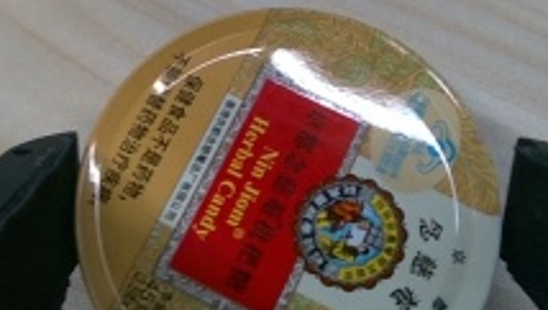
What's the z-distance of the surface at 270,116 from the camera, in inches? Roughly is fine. 4 in
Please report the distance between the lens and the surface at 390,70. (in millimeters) 98 mm
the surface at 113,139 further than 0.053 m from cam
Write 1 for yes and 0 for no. 1
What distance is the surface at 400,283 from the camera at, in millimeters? 90 mm
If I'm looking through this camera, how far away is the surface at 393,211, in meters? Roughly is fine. 0.09 m
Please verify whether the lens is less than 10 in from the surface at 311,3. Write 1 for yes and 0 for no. 1
